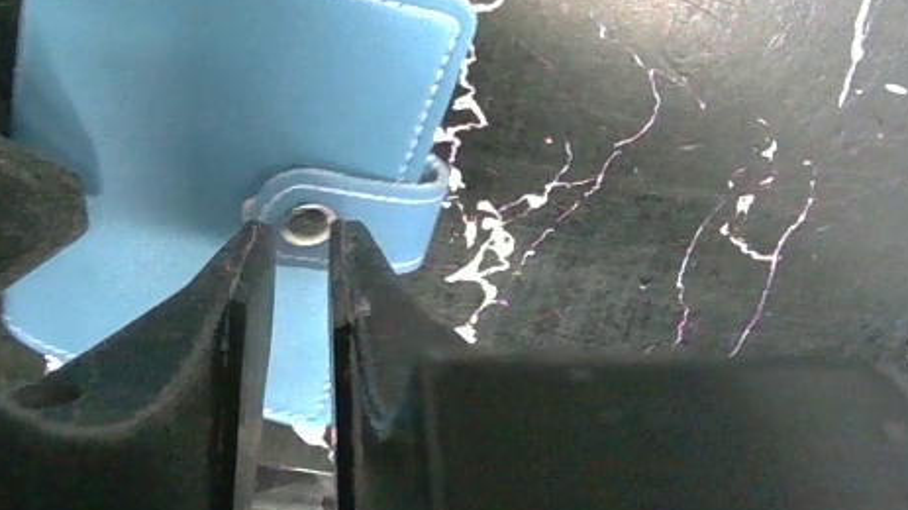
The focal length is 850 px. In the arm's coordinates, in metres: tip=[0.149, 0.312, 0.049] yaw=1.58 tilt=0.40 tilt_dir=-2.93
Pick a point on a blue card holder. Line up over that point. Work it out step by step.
Blue card holder: pixel (244, 44)
Where the gripper would land: (303, 205)
Gap right in the image ≈ -0.010 m
Gap up in the image ≈ 0.031 m
Image right, in the arm's axes = (cos(yaw), sin(yaw)) = (cos(1.58), sin(1.58)) = (-0.009, 1.000)
Image up, in the arm's axes = (-sin(yaw), cos(yaw)) = (-1.000, -0.009)
Move = gap right × image right + gap up × image up = -0.010 × (-0.009, 1.000) + 0.031 × (-1.000, -0.009) = (-0.031, -0.010) m
New position = tip + move = (0.149, 0.312) + (-0.031, -0.010) = (0.118, 0.302) m
Length of the move = √((-0.031)² + (-0.010)²) = 0.033 m
Lined up to begin with (within 0.02 m)? 0.033 ≥ 0.02, so no
